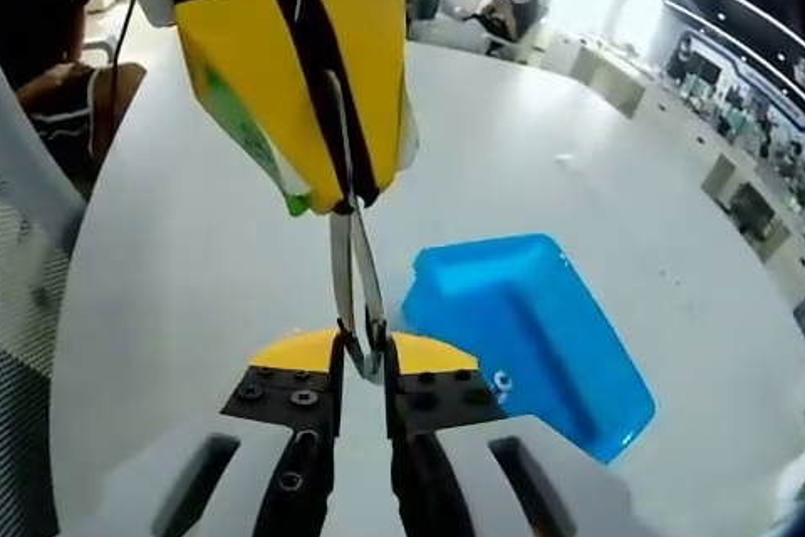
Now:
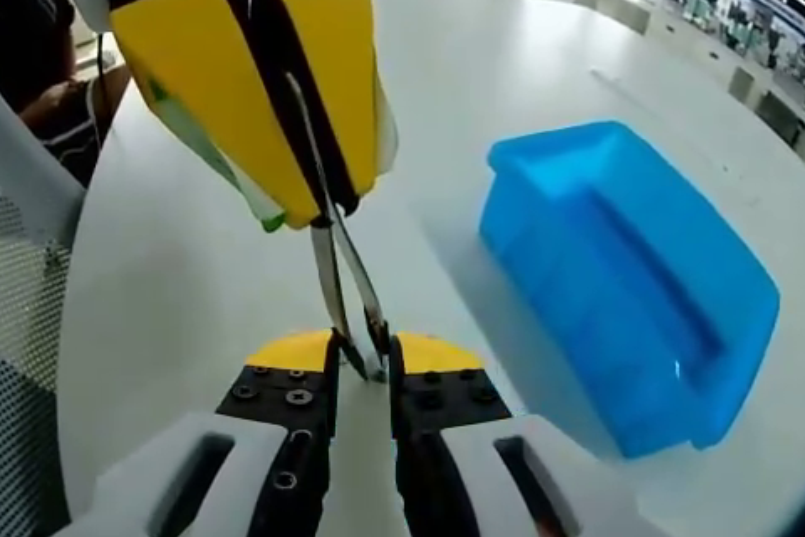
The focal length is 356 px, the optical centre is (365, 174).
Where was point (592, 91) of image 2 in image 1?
[553, 180]
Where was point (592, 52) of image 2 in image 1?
[566, 138]
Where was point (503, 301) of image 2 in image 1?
hidden
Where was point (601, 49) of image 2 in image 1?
[577, 133]
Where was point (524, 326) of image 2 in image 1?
hidden
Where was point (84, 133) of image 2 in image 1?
[79, 119]
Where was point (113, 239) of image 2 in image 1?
[109, 257]
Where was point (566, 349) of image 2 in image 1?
hidden
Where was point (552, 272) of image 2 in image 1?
hidden
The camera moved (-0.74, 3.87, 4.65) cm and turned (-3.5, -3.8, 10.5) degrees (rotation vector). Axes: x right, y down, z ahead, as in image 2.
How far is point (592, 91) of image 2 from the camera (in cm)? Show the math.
Same point in image 1: (553, 180)
Lens distortion: too large to triangulate
Depth by eye ~ 35.4 cm
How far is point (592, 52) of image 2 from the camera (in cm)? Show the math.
Same point in image 1: (566, 138)
Lens distortion: too large to triangulate
Depth by eye ~ 48.3 cm
